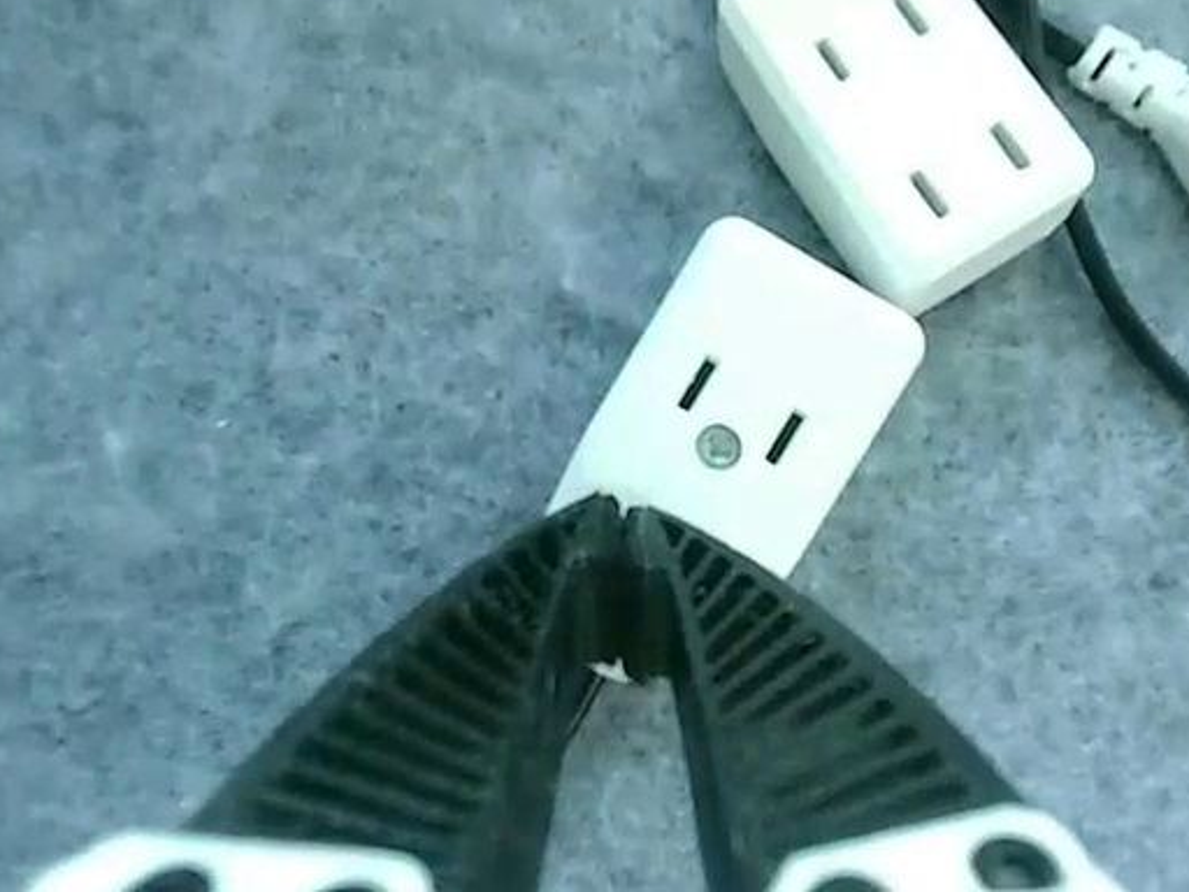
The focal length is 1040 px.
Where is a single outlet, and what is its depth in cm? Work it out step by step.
Position in the image: (744, 391)
Edges: (680, 517), (829, 268)
Span in pixels = sqrt((829 - 680)^2 + (517 - 268)^2) = 290 px
Physical span: about 3.2 cm
Distance = focal length * physical span / span in pixels = 1040 * 3.2 / 290 = 11.5 cm
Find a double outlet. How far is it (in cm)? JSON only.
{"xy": [899, 103], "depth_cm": 12.8}
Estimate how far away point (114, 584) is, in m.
0.130
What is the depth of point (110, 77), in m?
0.140
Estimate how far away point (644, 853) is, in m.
0.128
